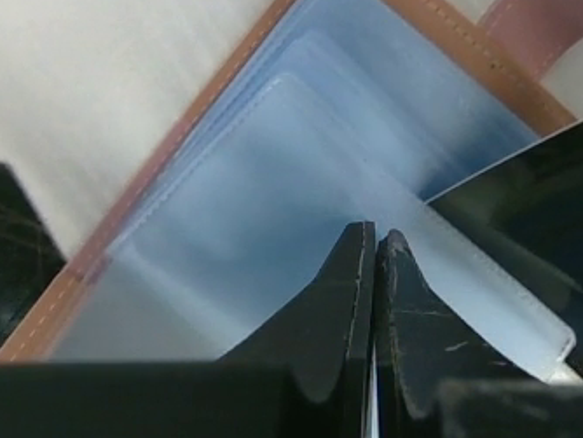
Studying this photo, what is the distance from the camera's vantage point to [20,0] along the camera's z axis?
14.8 centimetres

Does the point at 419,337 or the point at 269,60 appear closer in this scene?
the point at 419,337

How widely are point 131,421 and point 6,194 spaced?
13.4 cm

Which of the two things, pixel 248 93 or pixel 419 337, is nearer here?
pixel 419 337

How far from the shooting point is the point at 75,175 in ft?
0.515

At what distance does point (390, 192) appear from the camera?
0.151 metres

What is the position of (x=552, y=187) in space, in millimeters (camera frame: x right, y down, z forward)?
(54, -6, 136)

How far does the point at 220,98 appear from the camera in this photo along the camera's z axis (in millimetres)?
152

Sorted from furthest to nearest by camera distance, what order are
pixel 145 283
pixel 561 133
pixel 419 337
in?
pixel 145 283 > pixel 561 133 > pixel 419 337

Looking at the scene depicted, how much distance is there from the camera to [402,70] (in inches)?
5.95

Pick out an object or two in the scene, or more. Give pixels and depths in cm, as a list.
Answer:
- brown card holder (404,0): 15.0 cm
- black credit card (568,217): 13.9 cm

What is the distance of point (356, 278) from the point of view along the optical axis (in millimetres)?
112

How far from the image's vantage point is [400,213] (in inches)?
5.98

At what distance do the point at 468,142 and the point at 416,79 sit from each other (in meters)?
0.020

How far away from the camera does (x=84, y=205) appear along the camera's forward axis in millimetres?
159

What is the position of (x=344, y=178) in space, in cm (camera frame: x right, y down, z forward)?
(1.2, -0.9, 14.8)

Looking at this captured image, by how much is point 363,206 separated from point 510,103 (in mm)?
44

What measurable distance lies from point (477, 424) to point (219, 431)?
1.2cm
